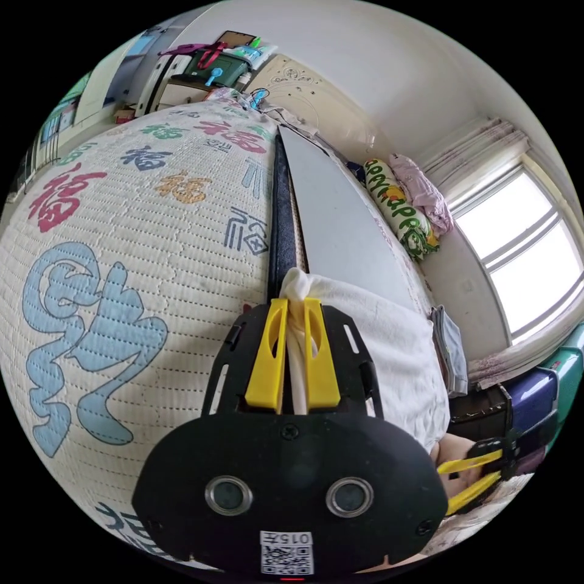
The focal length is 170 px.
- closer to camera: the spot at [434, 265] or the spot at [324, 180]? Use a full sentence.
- Between the spot at [434, 265] and the spot at [324, 180], the one closer to the camera is the spot at [324, 180].
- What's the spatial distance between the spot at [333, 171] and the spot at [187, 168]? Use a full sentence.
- The estimated distance from the spot at [187, 168] to the spot at [333, 171] is 96.2cm.
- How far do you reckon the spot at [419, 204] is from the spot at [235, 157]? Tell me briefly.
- Straight-line distance, the spot at [419, 204] to the spot at [235, 157]: 167.9cm.
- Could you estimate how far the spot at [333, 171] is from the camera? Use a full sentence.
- The spot at [333, 171] lies at roughly 87.2cm from the camera.
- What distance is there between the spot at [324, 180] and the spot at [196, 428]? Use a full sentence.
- The distance of the spot at [324, 180] from the spot at [196, 428] is about 77.4cm.
